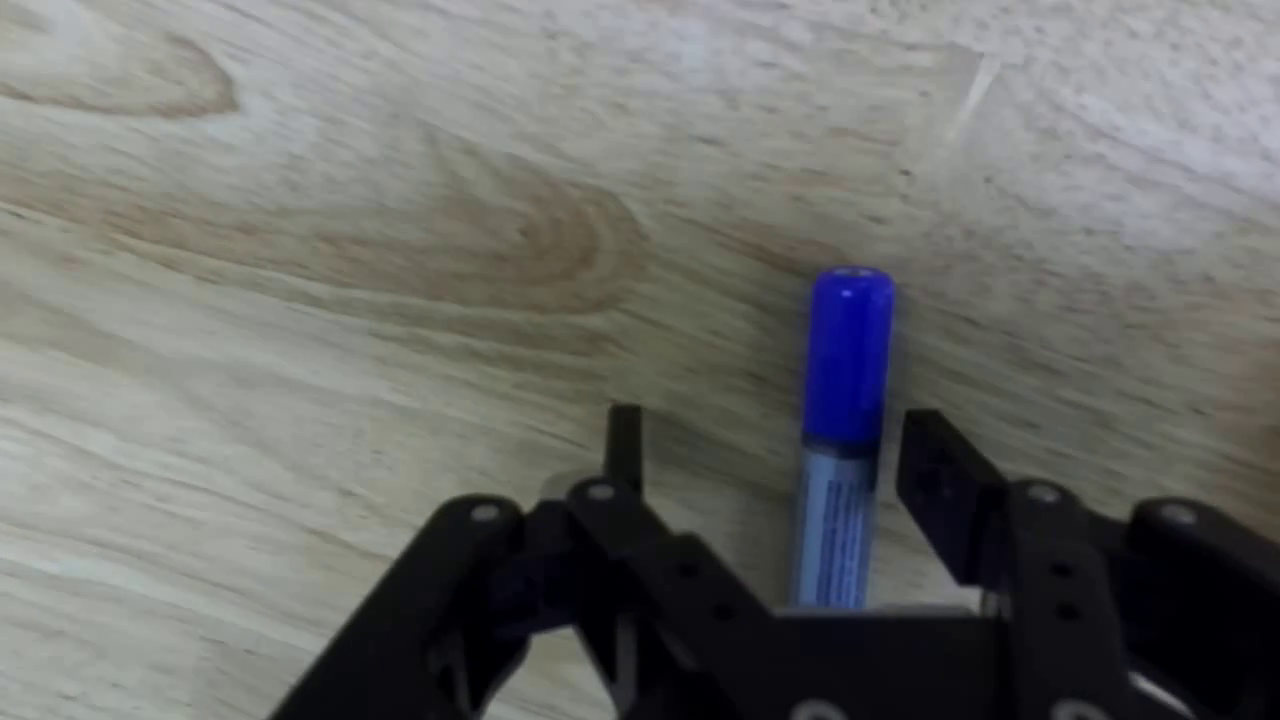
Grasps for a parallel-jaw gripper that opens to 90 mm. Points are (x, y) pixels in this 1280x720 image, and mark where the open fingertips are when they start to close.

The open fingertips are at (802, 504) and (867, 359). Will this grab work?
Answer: No

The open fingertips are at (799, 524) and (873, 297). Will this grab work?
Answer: No

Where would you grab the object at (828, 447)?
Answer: [[750, 431], [918, 436]]

